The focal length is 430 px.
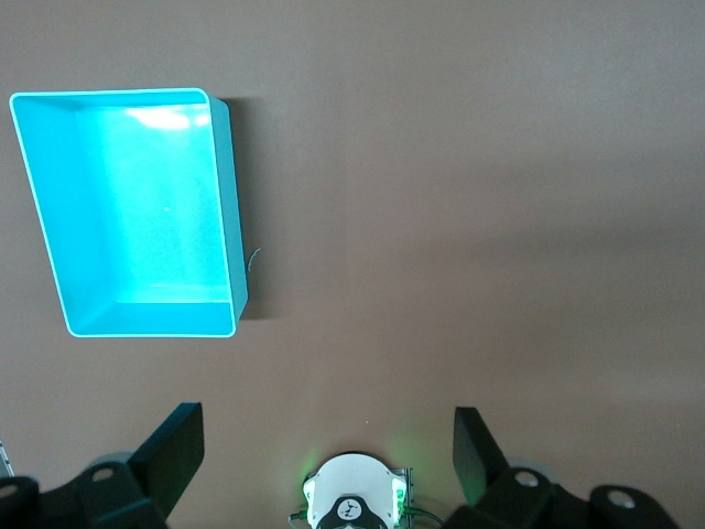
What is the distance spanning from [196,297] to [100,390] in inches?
10.47

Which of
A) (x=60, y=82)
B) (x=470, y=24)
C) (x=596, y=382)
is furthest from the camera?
(x=596, y=382)

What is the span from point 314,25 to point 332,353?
0.49 metres

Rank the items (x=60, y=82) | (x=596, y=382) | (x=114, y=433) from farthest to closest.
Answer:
(x=114, y=433)
(x=596, y=382)
(x=60, y=82)

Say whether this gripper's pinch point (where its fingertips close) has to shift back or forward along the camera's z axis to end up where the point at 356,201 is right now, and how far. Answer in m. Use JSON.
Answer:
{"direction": "forward", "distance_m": 0.466}

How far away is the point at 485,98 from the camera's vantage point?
58.1 centimetres

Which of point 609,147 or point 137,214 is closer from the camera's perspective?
point 609,147

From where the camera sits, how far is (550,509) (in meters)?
0.10

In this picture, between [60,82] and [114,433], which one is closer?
[60,82]

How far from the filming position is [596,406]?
2.403 feet

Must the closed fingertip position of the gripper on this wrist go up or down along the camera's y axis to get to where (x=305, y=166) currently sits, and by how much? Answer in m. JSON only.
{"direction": "up", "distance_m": 0.210}

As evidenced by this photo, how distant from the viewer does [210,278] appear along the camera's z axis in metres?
0.68

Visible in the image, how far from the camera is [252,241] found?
0.66 metres

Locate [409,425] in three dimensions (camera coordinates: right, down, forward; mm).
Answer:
(94, 278, 755)

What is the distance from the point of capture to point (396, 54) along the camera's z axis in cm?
56.7

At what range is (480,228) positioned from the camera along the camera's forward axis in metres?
0.64

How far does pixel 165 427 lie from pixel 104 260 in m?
0.64

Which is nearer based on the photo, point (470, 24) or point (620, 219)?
point (470, 24)

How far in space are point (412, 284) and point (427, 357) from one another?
13.2 centimetres

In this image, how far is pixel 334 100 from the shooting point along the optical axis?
587 mm

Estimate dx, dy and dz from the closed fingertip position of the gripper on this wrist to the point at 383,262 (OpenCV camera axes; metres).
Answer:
(0.053, -0.072, 0.496)

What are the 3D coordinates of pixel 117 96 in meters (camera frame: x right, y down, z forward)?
(-0.289, -0.209, 0.513)

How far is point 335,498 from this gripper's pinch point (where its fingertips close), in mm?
625

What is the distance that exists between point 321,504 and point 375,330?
309mm

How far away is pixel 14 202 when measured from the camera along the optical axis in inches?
25.40

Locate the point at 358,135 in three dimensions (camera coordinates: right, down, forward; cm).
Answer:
(0.4, -18.9, 60.1)

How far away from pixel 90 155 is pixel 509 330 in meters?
0.69
